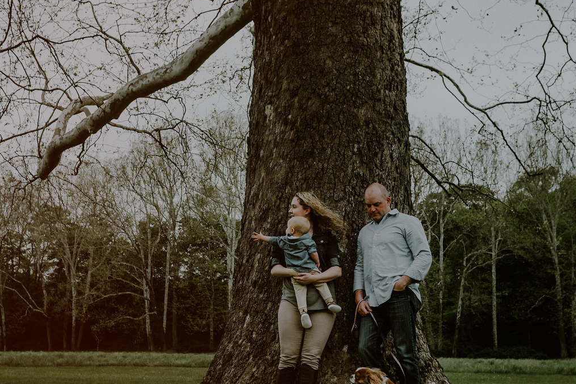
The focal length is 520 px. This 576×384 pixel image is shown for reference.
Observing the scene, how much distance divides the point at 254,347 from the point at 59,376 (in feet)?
36.9

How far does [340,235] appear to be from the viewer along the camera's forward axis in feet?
17.1

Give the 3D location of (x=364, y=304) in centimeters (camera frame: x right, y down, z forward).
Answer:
(72, 104, 481)

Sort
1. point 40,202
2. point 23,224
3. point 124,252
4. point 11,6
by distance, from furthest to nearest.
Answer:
1. point 124,252
2. point 23,224
3. point 40,202
4. point 11,6

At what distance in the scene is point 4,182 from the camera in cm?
767

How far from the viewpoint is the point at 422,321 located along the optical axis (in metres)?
5.70

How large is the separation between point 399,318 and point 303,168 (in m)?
1.73

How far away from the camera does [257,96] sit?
5806 mm

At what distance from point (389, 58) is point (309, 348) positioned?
315cm

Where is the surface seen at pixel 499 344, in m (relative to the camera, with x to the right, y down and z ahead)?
(14.31, 10.31, 34.55)

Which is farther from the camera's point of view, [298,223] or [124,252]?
[124,252]

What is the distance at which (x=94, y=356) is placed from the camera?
21448 mm

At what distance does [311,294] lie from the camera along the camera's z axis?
4.83m

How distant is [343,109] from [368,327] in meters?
2.16

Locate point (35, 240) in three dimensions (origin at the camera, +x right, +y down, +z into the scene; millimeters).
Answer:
(-15076, 2924, 32171)

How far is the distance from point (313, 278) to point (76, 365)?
57.2ft

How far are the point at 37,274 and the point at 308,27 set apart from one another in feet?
117

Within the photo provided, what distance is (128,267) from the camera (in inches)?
1388

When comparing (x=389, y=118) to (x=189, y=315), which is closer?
(x=389, y=118)

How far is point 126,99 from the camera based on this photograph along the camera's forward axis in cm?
791

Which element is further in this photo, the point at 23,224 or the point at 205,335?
the point at 205,335

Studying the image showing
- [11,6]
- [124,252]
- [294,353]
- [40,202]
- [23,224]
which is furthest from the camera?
[124,252]

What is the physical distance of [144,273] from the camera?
112ft
